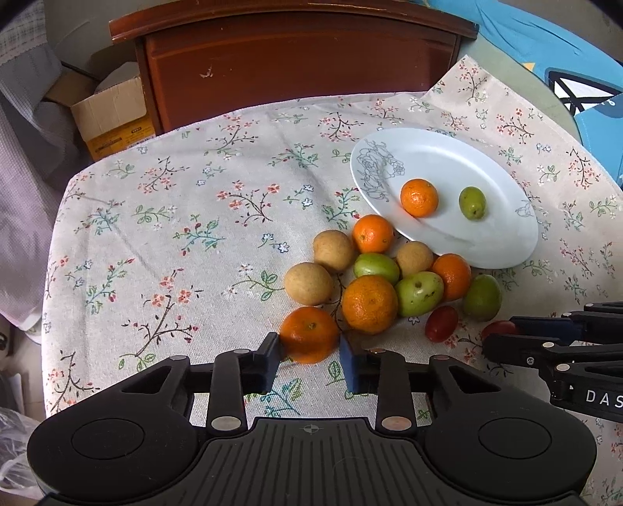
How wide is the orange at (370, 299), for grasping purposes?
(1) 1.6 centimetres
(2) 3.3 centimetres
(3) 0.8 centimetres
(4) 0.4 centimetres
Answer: (2)
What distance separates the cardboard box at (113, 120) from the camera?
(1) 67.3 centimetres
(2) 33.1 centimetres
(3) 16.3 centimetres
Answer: (2)
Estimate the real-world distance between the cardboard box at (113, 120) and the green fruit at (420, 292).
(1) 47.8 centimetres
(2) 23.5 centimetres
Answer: (1)
